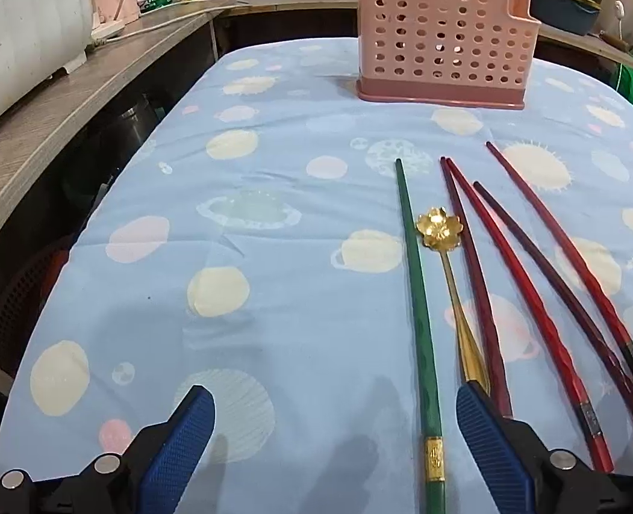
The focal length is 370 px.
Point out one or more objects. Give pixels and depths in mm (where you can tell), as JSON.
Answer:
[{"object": "pink perforated utensil holder", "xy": [444, 38], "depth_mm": 288}, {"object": "wooden counter", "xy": [0, 183]}, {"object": "gold flower-shaped spoon", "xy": [443, 245], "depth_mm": 207}, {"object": "green chopstick", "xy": [421, 327], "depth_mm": 173}]

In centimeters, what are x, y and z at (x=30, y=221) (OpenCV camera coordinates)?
(-51.6, -7.5, 51.9)

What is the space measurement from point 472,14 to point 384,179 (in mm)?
195

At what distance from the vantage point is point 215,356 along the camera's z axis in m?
0.170

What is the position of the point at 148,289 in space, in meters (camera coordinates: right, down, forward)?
(-0.098, 0.018, 0.200)

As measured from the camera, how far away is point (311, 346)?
0.171 metres

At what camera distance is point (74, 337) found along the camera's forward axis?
0.592 feet

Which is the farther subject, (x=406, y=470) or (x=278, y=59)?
(x=278, y=59)

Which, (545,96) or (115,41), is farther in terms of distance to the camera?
(115,41)

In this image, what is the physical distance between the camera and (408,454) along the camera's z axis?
0.134m

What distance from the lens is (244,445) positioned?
0.141 meters

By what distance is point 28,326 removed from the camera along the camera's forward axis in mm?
456

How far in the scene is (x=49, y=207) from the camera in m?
0.560

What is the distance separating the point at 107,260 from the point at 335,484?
19.6 cm

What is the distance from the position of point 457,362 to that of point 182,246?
0.562 feet

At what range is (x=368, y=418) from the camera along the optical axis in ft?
0.479

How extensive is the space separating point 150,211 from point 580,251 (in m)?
0.299

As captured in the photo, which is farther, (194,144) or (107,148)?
(107,148)
